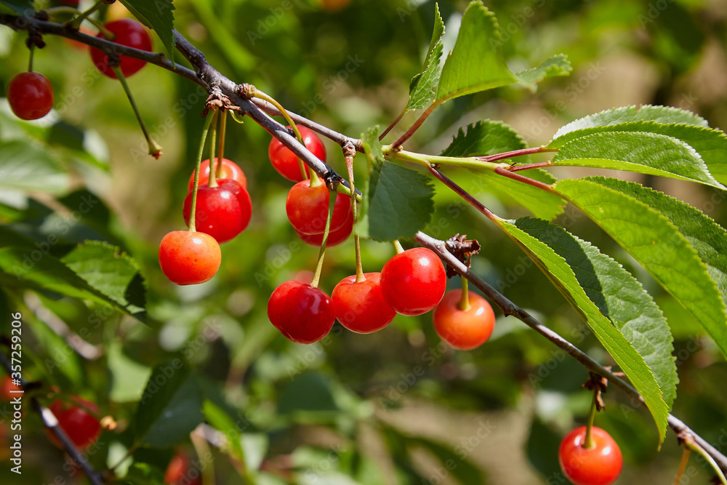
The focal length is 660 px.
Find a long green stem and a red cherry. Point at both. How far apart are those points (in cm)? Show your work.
Long green stem: at (196, 174), depth ~ 19.0 cm
Red cherry: at (414, 281), depth ~ 18.4 cm
Offset across the image ~ 6.9 cm
Depth offset = 19.0 - 18.4 = 0.6 cm
Straight-line distance = sqrt(offset across the image**2 + depth offset**2) = sqrt(6.9**2 + 0.6**2) = 6.9 cm
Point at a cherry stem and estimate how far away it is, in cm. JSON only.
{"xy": [354, 213], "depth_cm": 17.9}
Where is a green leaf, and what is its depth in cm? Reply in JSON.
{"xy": [591, 311], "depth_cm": 17.5}
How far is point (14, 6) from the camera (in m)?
0.214
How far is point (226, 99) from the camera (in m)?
0.188
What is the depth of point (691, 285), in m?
0.171
